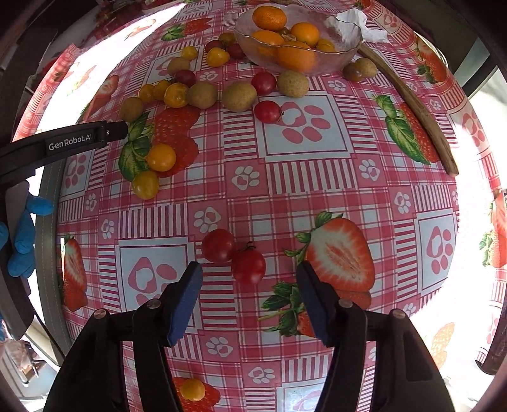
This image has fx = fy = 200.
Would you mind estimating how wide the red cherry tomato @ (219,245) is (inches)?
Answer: Just about 0.8 inches.
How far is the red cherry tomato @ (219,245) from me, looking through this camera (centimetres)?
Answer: Depth: 11.4 centimetres.
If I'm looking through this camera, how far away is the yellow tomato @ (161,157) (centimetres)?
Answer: 13.2 centimetres from the camera.
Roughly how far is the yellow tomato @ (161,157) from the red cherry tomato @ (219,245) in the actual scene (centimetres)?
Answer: 8.0 centimetres
